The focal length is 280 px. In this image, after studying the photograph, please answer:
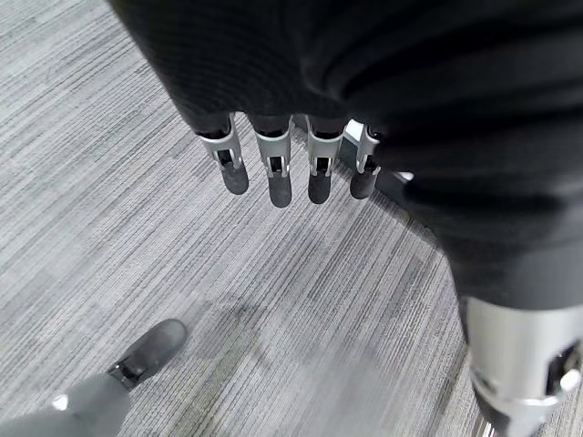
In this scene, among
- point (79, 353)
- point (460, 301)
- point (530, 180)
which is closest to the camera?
point (530, 180)

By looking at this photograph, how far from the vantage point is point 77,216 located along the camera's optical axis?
510 mm

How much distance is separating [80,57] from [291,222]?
558mm

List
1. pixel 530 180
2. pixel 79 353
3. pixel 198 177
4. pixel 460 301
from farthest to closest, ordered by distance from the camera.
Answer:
1. pixel 198 177
2. pixel 79 353
3. pixel 460 301
4. pixel 530 180

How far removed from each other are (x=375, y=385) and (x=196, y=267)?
0.39 m

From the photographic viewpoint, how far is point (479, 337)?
7.6cm

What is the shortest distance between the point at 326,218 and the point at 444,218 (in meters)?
0.52

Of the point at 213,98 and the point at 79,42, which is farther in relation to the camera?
the point at 79,42

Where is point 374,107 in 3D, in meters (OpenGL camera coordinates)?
(0.017, 0.027, -0.061)

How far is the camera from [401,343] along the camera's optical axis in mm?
540

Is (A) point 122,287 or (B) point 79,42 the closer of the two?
(A) point 122,287

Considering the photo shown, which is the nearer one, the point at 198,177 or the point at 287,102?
the point at 287,102

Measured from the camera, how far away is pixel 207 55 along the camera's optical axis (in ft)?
0.22

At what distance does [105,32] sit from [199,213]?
46.5cm

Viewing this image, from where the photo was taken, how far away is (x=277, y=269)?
0.54 meters

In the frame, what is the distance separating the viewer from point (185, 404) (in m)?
0.47

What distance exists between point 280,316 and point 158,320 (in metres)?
0.21

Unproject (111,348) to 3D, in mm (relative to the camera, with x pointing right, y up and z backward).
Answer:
(-303, -185, -466)

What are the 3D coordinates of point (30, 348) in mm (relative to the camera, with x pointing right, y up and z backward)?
(-417, -177, -442)

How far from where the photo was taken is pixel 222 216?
1.818 ft

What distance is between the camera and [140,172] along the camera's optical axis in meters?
0.55

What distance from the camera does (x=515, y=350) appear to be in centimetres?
7.0

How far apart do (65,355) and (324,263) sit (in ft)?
1.49
